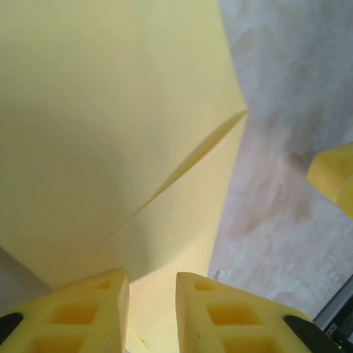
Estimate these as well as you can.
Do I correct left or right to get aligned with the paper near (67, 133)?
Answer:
left
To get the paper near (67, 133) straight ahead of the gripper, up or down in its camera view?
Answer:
up
